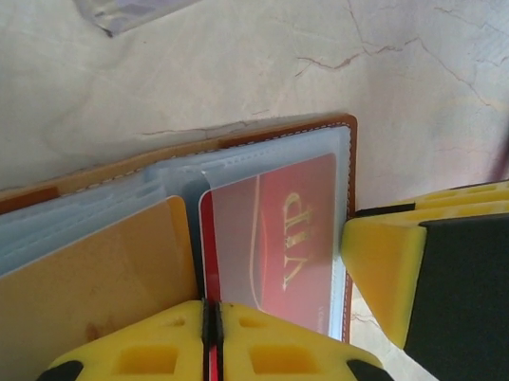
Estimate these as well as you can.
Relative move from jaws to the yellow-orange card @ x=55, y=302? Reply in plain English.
To get to the yellow-orange card @ x=55, y=302: 2.9 centimeters left, 2.3 centimeters up and 1.7 centimeters back.

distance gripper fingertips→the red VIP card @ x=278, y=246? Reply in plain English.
Roughly 2.9 centimeters.

